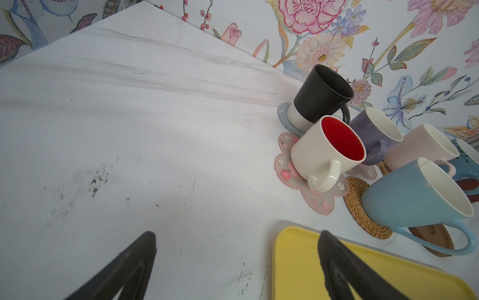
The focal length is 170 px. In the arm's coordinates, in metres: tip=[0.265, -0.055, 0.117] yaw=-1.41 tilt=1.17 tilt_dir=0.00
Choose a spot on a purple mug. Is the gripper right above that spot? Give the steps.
Purple mug: pixel (380, 134)
Going straight down, the gripper lands at: (198, 265)
Gap right in the image ≈ 0.299 m
Gap up in the image ≈ 0.191 m
Image right, in the arm's axes = (cos(yaw), sin(yaw)) = (cos(-1.41), sin(-1.41)) = (0.160, -0.987)
Image up, in the arm's axes = (-sin(yaw), cos(yaw)) = (0.987, 0.160)
Move = gap right * image right + gap up * image up = 0.299 * (0.160, -0.987) + 0.191 * (0.987, 0.160) = (0.236, -0.265) m
New position = tip + move = (0.265, -0.055) + (0.236, -0.265) = (0.501, -0.320) m
Length of the move = sqrt(0.236^2 + (-0.265)^2) = 0.355 m
Lined up (within 0.02 m)? 0.355 >= 0.02, so no
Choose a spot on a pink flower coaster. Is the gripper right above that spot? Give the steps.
Pink flower coaster: pixel (320, 201)
Going straight down, the gripper lands at: (198, 265)
Gap right in the image ≈ 0.193 m
Gap up in the image ≈ 0.088 m
Image right, in the arm's axes = (cos(yaw), sin(yaw)) = (cos(-1.41), sin(-1.41)) = (0.160, -0.987)
Image up, in the arm's axes = (-sin(yaw), cos(yaw)) = (0.987, 0.160)
Move = gap right * image right + gap up * image up = 0.193 * (0.160, -0.987) + 0.088 * (0.987, 0.160) = (0.118, -0.176) m
New position = tip + move = (0.265, -0.055) + (0.118, -0.176) = (0.383, -0.231) m
Length of the move = sqrt(0.118^2 + (-0.176)^2) = 0.212 m
Lined up (within 0.02 m)? 0.212 >= 0.02, so no
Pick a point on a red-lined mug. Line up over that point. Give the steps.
Red-lined mug: pixel (328, 151)
Going straight down, the gripper lands at: (198, 265)
Gap right in the image ≈ 0.155 m
Gap up in the image ≈ 0.124 m
Image right, in the arm's axes = (cos(yaw), sin(yaw)) = (cos(-1.41), sin(-1.41)) = (0.160, -0.987)
Image up, in the arm's axes = (-sin(yaw), cos(yaw)) = (0.987, 0.160)
Move = gap right * image right + gap up * image up = 0.155 * (0.160, -0.987) + 0.124 * (0.987, 0.160) = (0.147, -0.133) m
New position = tip + move = (0.265, -0.055) + (0.147, -0.133) = (0.412, -0.188) m
Length of the move = sqrt(0.147^2 + (-0.133)^2) = 0.198 m
Lined up before the move (within 0.02 m)? 0.198 >= 0.02, so no
